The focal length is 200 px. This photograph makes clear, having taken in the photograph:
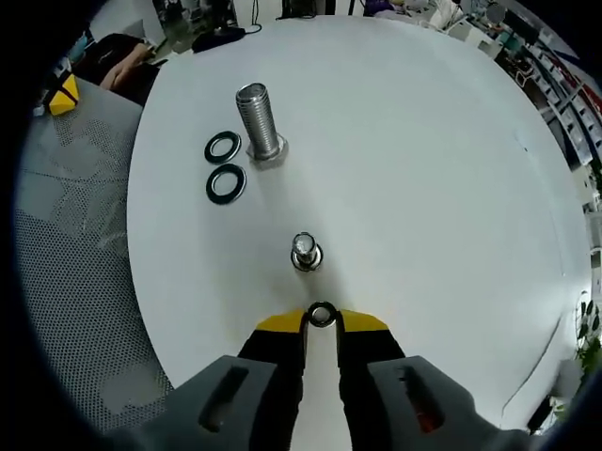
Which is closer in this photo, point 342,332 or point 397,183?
point 342,332

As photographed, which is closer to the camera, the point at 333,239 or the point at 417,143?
the point at 333,239

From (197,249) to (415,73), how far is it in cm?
34.9

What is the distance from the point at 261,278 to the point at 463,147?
0.807 ft

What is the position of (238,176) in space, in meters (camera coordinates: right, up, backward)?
(-0.059, 0.040, -0.149)

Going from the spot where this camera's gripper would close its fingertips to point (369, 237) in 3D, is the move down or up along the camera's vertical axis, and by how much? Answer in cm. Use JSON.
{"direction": "up", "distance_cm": 4.7}

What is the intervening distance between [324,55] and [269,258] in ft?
0.887

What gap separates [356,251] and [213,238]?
4.20 inches

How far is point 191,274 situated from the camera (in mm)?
130

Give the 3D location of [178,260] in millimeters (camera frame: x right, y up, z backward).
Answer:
(-108, -28, -132)

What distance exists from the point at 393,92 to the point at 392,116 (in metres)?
0.047

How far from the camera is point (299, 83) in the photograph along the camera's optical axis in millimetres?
181

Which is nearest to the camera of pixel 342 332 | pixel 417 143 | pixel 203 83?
pixel 342 332

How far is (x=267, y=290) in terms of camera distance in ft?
0.424

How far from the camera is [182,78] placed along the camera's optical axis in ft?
0.646

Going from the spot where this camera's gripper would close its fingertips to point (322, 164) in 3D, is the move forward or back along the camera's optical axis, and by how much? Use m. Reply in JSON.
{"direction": "forward", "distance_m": 0.025}

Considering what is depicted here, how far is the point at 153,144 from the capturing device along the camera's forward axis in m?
0.162

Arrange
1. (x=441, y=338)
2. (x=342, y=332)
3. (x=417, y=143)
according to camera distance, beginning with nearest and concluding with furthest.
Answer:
(x=342, y=332) → (x=441, y=338) → (x=417, y=143)

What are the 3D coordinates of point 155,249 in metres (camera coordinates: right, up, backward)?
(-0.137, -0.020, -0.134)

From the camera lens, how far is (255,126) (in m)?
0.109

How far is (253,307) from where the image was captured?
126 millimetres

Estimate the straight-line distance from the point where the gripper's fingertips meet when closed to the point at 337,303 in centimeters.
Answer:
0.6

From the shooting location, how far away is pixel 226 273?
131 mm

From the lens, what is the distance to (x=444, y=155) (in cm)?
16.1

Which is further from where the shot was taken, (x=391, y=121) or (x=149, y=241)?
(x=391, y=121)

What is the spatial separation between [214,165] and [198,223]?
0.052 meters

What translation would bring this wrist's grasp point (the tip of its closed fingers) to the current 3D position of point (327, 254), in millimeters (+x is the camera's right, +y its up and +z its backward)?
(-1, 36, -8)
